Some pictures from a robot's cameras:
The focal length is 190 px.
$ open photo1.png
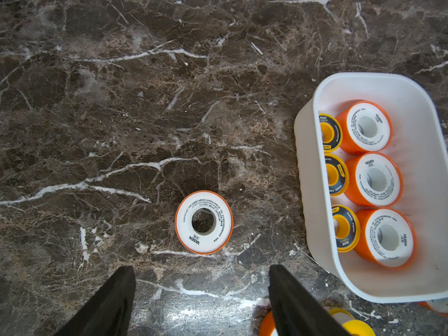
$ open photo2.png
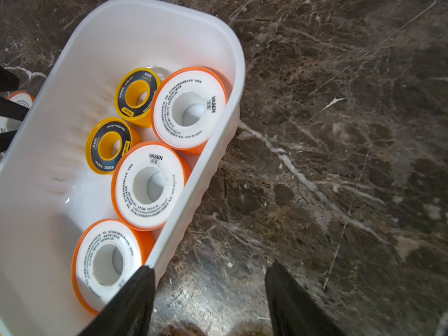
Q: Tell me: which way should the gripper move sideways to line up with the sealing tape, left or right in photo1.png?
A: Right
